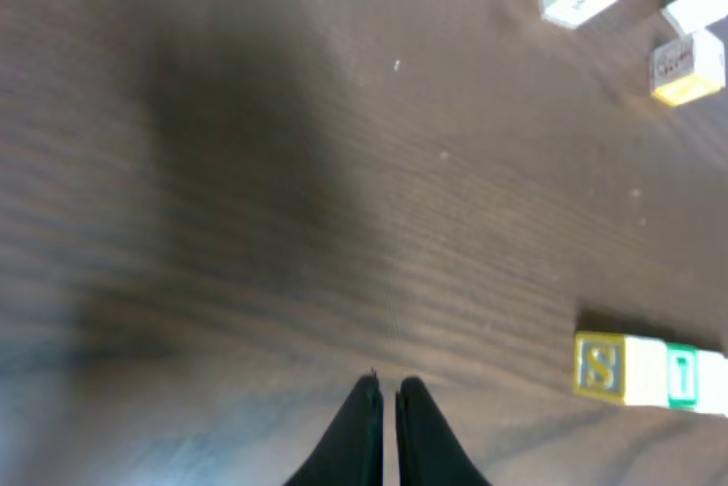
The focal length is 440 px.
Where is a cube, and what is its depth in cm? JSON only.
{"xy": [688, 62], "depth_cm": 27.1}
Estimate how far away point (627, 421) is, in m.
0.239
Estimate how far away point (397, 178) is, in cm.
18.1
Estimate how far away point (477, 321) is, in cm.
19.4
